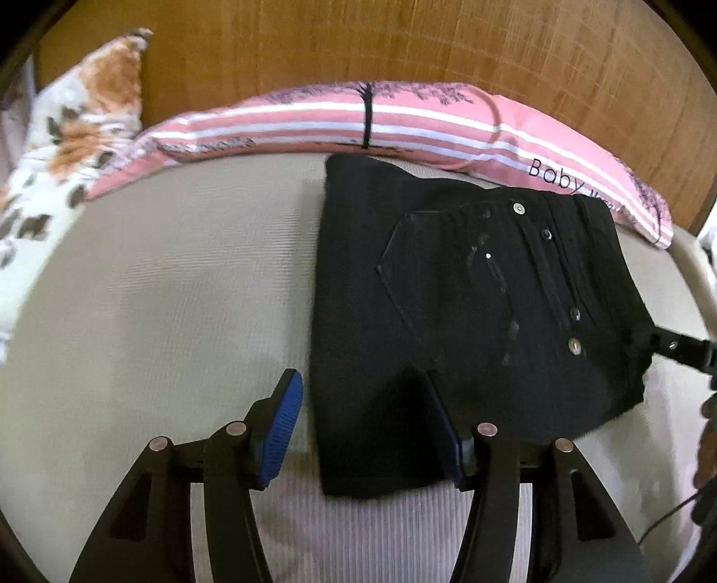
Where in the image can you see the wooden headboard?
[403, 40]

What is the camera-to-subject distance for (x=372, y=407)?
11.4cm

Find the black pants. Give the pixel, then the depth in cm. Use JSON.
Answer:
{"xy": [471, 305], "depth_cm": 14.7}

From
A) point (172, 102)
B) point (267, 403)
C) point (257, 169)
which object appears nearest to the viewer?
point (267, 403)

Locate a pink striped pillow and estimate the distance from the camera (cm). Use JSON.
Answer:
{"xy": [403, 120], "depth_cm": 23.1}

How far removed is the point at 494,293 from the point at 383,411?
0.317ft

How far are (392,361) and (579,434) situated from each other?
0.390ft

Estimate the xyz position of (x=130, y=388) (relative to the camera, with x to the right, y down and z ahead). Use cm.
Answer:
(-14.2, 5.2, 12.0)

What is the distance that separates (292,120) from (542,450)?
1.031ft

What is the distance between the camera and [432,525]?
3.99 inches

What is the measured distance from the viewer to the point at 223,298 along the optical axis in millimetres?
163

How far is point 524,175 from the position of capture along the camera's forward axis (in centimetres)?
25.2

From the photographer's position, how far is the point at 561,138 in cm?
23.2

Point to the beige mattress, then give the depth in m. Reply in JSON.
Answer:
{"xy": [170, 292], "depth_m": 0.161}

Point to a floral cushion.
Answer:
(67, 134)

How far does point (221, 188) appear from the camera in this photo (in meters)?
0.228

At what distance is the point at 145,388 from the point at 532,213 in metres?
0.290

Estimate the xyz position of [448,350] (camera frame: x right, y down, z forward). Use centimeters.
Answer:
(4.4, 2.3, 13.3)

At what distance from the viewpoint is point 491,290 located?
0.153 meters

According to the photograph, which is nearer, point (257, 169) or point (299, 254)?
point (299, 254)

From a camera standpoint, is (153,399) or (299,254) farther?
(299,254)

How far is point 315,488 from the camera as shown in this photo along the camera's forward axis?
11.0 cm
